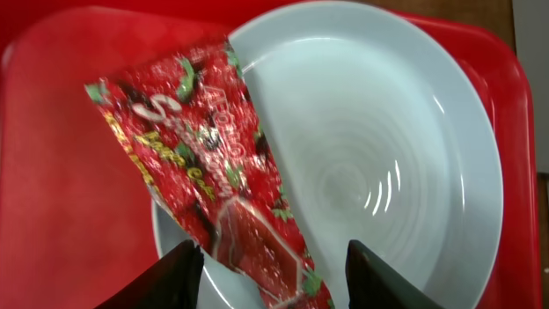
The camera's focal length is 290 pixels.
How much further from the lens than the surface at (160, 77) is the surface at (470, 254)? It's 2.1 inches deeper.
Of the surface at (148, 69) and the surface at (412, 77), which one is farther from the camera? The surface at (412, 77) is more distant.
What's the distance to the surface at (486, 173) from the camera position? The depth is 6.1 inches.
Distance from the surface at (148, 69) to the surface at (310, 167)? About 3.5 inches.
